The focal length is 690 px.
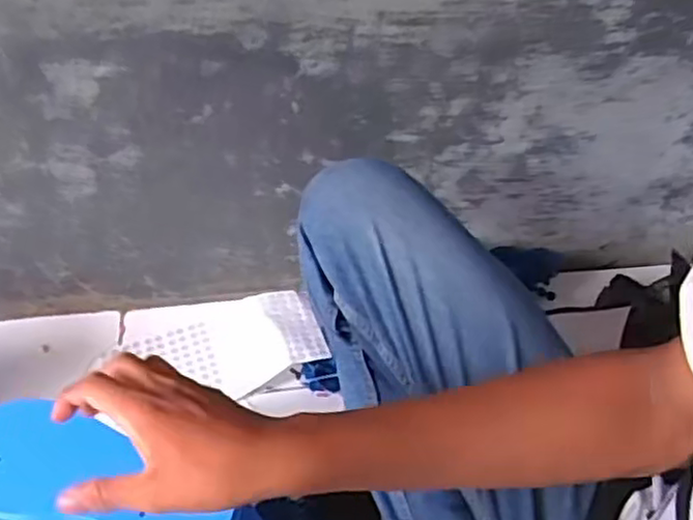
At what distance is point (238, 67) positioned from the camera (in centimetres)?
61.5

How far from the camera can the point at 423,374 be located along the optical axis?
52.0 centimetres

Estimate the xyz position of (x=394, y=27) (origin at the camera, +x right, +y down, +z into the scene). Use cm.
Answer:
(4.2, -20.7, 59.7)

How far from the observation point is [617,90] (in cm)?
68.4

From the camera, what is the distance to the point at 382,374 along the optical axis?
22.22 inches

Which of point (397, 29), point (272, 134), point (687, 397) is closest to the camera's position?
point (687, 397)

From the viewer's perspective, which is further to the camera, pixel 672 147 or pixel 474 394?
pixel 672 147

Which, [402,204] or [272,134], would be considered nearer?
[402,204]

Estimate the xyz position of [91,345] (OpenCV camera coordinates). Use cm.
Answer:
(-32.1, 10.6, 86.7)

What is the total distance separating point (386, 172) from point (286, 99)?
164 mm

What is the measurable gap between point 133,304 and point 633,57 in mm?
642

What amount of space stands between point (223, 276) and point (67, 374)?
22.6 cm

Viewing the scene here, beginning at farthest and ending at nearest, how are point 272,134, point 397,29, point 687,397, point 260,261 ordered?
point 260,261 > point 272,134 > point 397,29 > point 687,397

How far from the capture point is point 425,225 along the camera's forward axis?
1.717 feet

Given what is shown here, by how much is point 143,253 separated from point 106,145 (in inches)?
6.72

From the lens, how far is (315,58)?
615 mm

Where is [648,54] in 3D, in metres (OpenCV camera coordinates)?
(0.289, -0.197, 0.651)

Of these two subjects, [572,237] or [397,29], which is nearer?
[397,29]

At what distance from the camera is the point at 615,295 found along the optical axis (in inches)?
33.83

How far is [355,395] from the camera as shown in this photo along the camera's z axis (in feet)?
1.976

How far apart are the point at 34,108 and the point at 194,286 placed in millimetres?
313

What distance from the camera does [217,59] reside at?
1.975 feet

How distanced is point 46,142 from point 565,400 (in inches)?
20.79
